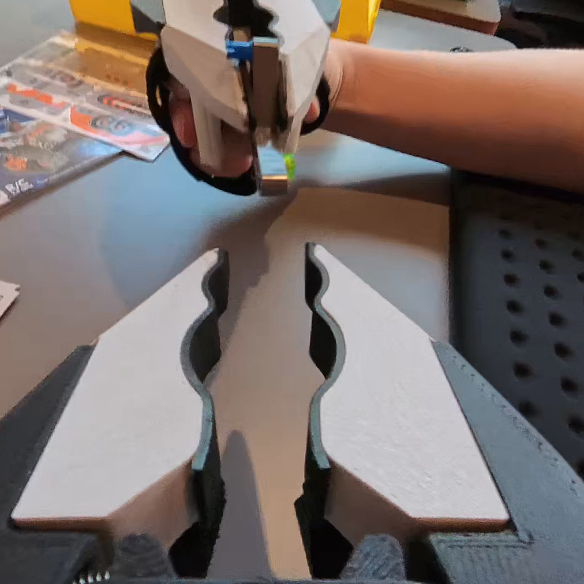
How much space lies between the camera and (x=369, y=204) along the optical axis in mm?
339

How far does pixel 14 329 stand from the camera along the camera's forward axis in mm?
228

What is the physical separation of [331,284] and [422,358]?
3.1 centimetres

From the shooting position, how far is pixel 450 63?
31.5 cm

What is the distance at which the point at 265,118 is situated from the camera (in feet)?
0.48

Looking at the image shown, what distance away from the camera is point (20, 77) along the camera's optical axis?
0.37m

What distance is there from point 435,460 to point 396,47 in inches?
21.77

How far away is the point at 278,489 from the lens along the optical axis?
0.20m

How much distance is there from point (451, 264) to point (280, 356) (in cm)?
13.8

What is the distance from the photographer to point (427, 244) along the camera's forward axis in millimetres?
320

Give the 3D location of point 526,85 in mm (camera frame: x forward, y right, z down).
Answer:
(312, 153, -135)

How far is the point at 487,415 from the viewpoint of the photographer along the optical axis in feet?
0.26

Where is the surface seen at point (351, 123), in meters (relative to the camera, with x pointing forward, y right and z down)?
(0.326, 0.041, -0.117)

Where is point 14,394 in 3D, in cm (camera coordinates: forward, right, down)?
(20.7, -12.7, 4.7)

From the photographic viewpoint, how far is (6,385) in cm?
20.8
